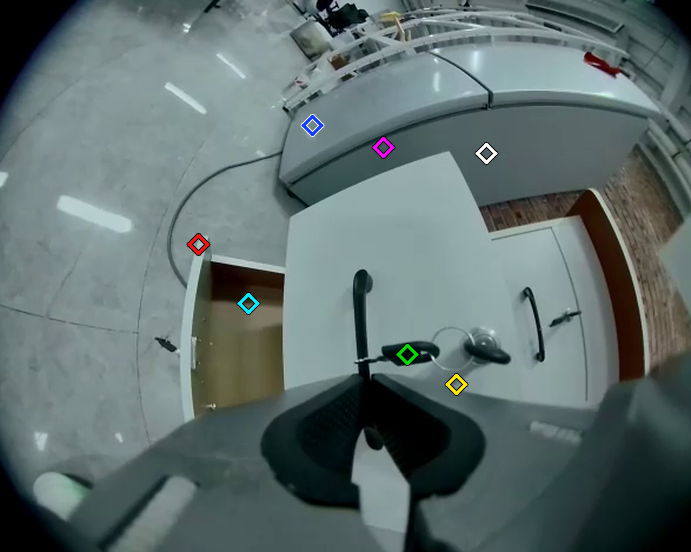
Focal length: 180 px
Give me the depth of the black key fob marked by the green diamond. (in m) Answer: Somewhere near 0.101 m.
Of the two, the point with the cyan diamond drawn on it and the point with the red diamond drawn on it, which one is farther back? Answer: The point with the cyan diamond drawn on it, by depth.
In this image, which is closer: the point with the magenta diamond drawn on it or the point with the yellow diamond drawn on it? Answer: The point with the yellow diamond drawn on it.
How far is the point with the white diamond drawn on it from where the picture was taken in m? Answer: Estimated at 0.393 m.
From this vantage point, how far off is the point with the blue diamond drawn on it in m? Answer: I'd say 0.516 m.
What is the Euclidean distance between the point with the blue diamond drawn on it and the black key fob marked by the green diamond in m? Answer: Just about 0.727 m.
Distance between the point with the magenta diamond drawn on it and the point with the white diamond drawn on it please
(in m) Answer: About 0.334 m.
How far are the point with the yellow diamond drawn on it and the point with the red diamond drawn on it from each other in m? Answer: Close to 0.298 m.
